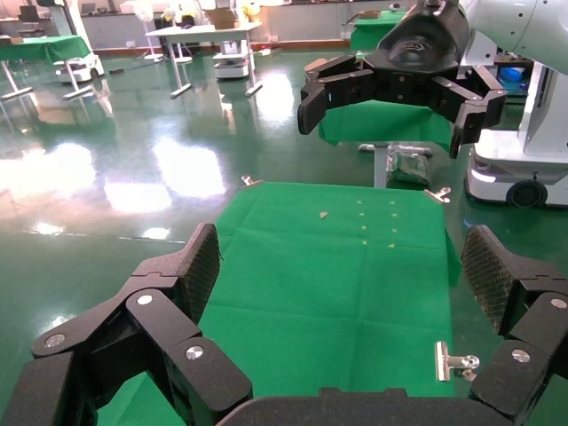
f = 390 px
Taking depth into account, the spot at pixel x=409, y=351 and the spot at pixel x=436, y=326 are 3.1 in apart.
As the crow flies, the spot at pixel x=102, y=232 to the spot at pixel x=305, y=203 is 57.0 in.
In camera coordinates, the spot at pixel x=305, y=203 has a depth of 41.3 in.
Comparing how far the spot at pixel x=92, y=226 and the spot at pixel x=436, y=326 are from the camera, the farther is the spot at pixel x=92, y=226.
The photo places the spot at pixel x=409, y=351 at a depth of 25.4 in.
Comparing the spot at pixel x=263, y=212 and the spot at pixel x=102, y=232, the more distant object is the spot at pixel x=102, y=232.
The distance between the lens and the spot at pixel x=498, y=151 is 74.8 in.
Straight-line distance, the spot at pixel x=498, y=151 to the spot at pixel x=92, y=226: 85.2 in.
